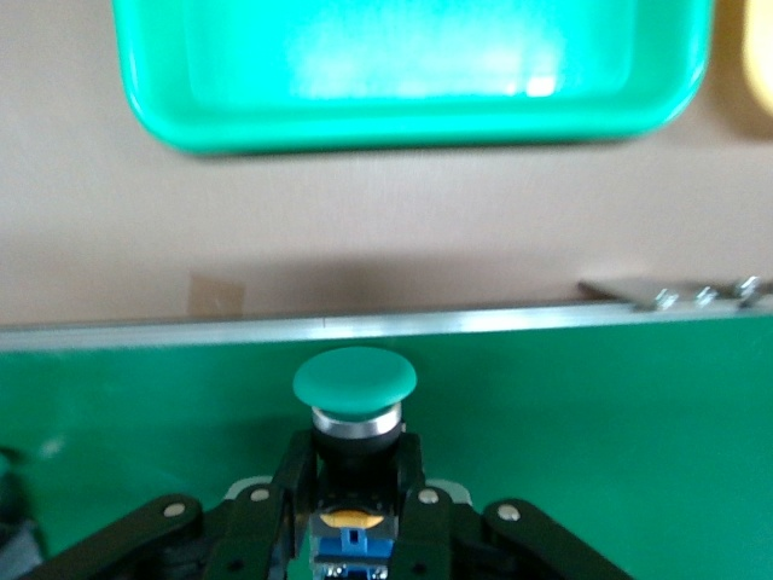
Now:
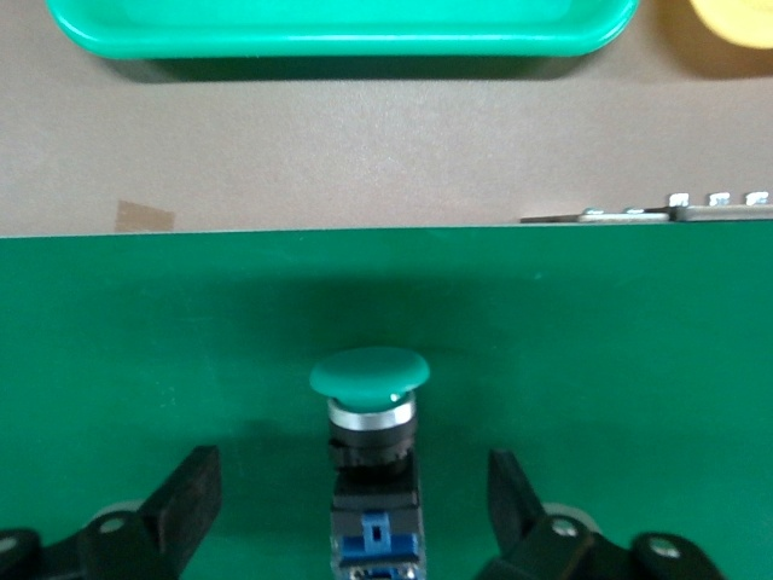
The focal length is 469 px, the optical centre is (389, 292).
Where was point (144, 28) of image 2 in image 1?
[215, 116]
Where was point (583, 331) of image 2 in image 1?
[659, 411]
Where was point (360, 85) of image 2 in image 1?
[423, 158]
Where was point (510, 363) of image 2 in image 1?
[590, 441]
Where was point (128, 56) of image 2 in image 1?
[204, 148]
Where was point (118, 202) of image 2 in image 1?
[192, 277]
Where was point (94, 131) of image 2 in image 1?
[166, 211]
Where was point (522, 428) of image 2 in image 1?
[601, 498]
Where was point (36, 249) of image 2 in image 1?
[146, 356]
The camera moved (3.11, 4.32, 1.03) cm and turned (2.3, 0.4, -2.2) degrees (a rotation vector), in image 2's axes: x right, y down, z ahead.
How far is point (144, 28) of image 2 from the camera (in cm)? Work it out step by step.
Match in image 1: (215, 116)
Lens distortion: small
Corrected for the turn = (215, 116) rotated by (-2.3, -0.4, 2.2) degrees = (220, 130)
Shift in y = 130 − 28 = 102 px
Pixels from centre = 130 − 292 = -162 px
Depth = (focal length × move down − pixels from centre × move ahead) ÷ shift = (469 × 4.32 − (-162) × 1.03) ÷ 102 = (2026.08 − (-166.86)) ÷ 102 = 2192.94 ÷ 102 = 21.5 cm
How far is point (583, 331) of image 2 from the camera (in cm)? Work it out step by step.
Match in image 1: (659, 411)
Lens distortion: small
Corrected for the turn = (659, 411) rotated by (-2.3, -0.4, 2.2) degrees = (653, 441)
Shift in y = 441 − 331 = 110 px
Pixels from centre = 441 − 292 = 149 px
Depth = (focal length × move down − pixels from centre × move ahead) ÷ shift = (469 × 4.32 − 149 × 1.03) ÷ 110 = (2026.08 − 153.47) ÷ 110 = 1872.61 ÷ 110 = 17.0 cm
